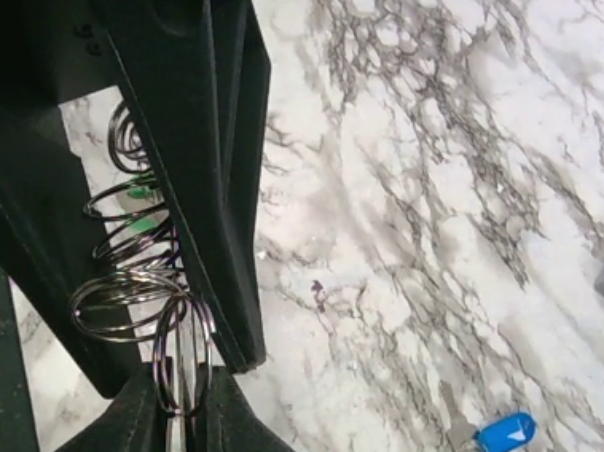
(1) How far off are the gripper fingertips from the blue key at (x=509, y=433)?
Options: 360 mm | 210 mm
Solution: 360 mm
